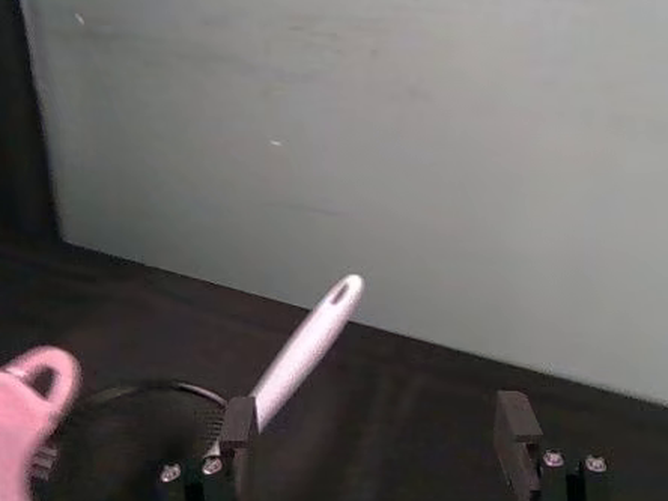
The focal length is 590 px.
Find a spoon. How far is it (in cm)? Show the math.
Pixel: (306, 345)
Edges: (290, 338), (320, 361)
Span in pixels = sqrt((320 - 290)**2 + (361 - 338)**2) = 38 px
Real span ~ 1.6 cm
Depth = focal length * real span / span in pixels = 590 * 1.6 / 38 = 24.8 cm
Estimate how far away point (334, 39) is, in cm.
73.7
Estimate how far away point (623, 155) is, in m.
0.667
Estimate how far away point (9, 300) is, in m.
0.511
